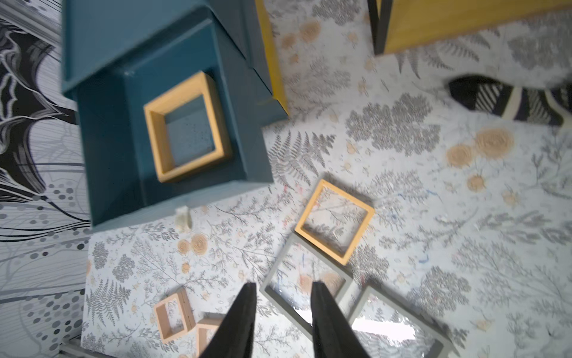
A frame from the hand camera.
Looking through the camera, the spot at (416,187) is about 29 centimetres away.
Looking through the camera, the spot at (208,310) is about 38 centimetres away.
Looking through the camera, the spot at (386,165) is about 30 centimetres away.
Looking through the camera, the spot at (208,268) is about 39 centimetres away.
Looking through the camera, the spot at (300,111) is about 36 centimetres away.
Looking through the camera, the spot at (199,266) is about 40 centimetres away.
